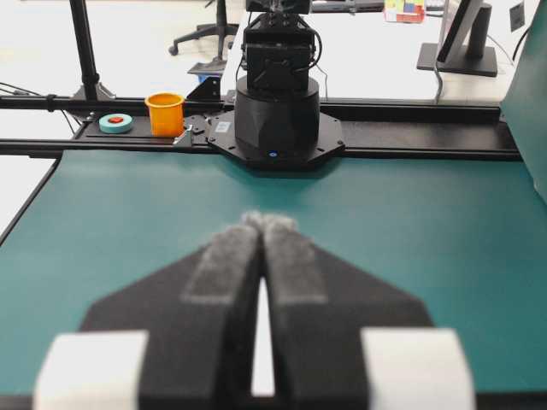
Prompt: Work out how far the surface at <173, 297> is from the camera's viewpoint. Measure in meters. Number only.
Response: 0.089

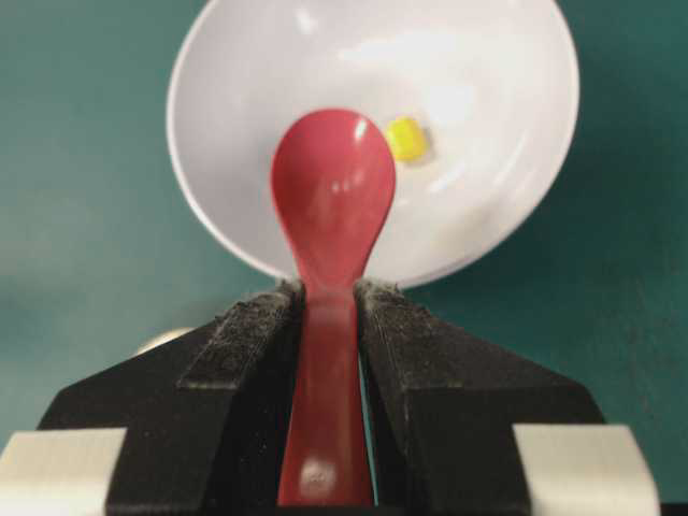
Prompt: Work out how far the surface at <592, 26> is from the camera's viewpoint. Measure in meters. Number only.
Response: 0.327

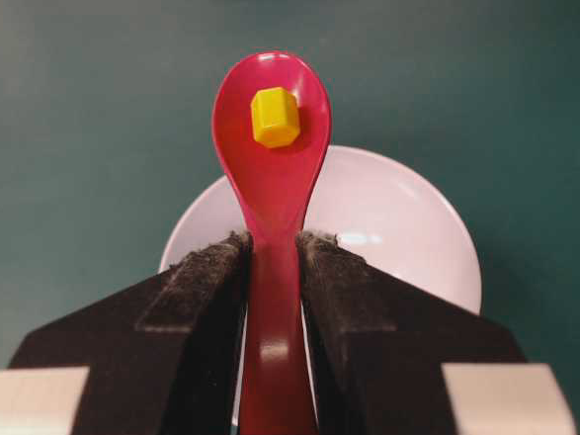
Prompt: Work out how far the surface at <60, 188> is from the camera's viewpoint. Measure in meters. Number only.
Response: 0.432

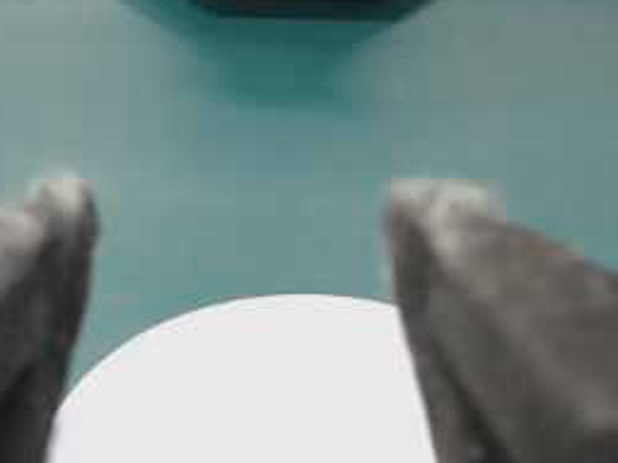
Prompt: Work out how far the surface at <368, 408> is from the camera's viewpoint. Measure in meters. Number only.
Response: 0.498

